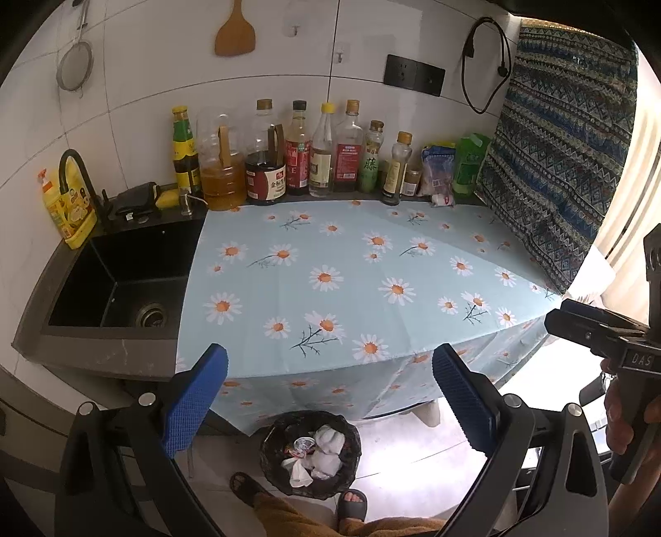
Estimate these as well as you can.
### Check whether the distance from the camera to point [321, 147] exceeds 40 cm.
Yes.

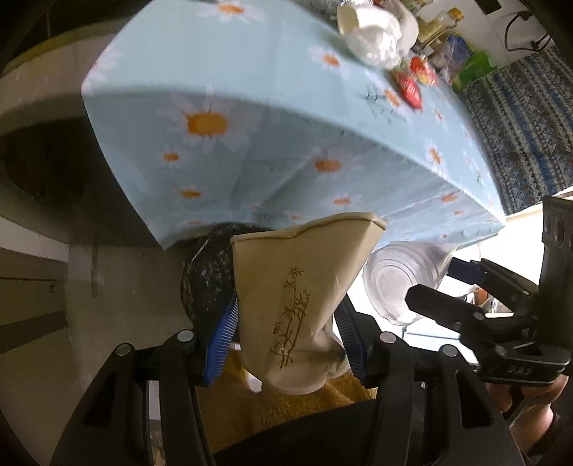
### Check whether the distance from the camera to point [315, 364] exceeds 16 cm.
No.

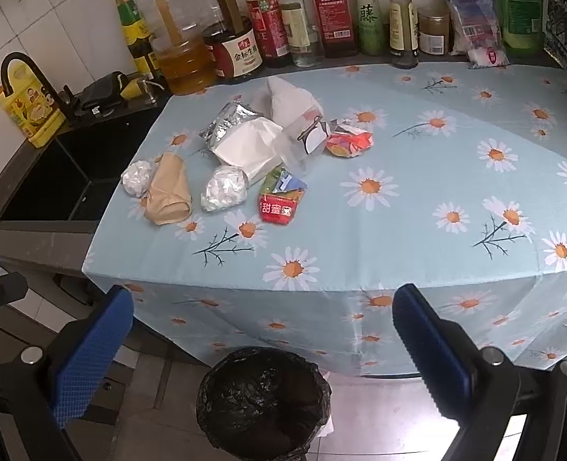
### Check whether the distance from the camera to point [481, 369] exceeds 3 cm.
Yes.

